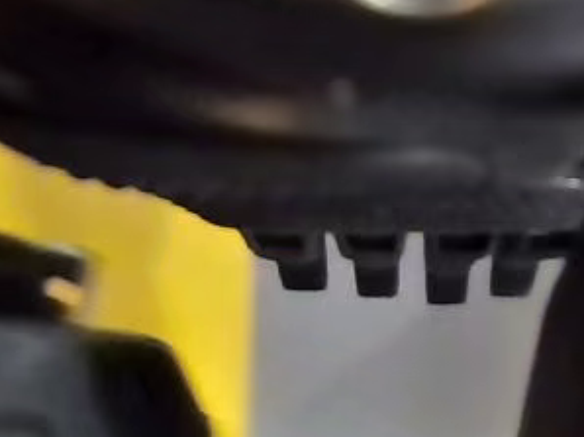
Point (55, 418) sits 5 inches from the camera.
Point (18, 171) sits 8 inches from the camera.
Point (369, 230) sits 3 inches from the camera.
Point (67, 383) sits 5 inches from the camera.
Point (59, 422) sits 5 inches from the camera.
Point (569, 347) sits 2 inches from the camera.
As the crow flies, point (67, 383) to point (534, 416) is 4 inches.
